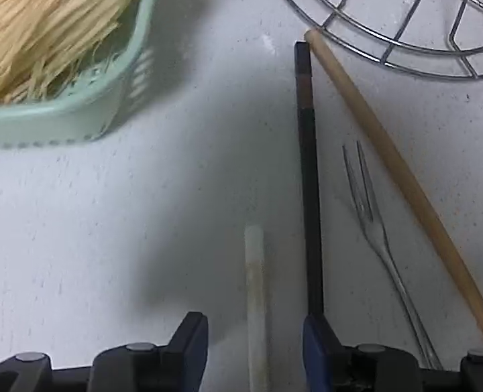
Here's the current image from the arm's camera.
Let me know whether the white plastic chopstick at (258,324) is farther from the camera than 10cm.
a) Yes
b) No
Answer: a
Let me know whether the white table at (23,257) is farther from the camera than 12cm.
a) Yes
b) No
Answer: a
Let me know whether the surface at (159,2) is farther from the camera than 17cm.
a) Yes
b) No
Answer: a
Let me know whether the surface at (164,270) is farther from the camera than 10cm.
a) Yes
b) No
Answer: a
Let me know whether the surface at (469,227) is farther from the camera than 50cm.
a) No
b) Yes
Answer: a
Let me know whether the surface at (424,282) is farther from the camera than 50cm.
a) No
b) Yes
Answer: a
